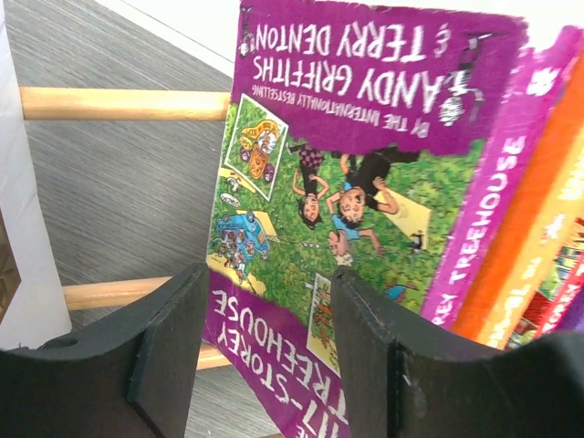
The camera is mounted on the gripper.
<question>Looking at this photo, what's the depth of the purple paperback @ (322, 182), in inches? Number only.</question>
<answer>5.9</answer>
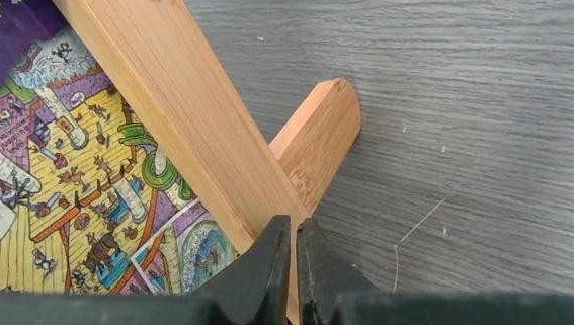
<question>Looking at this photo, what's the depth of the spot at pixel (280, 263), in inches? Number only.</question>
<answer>4.1</answer>
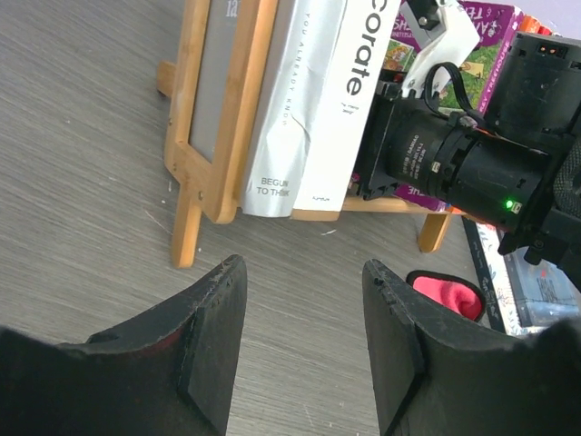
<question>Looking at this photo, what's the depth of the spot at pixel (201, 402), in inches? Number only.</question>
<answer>3.5</answer>
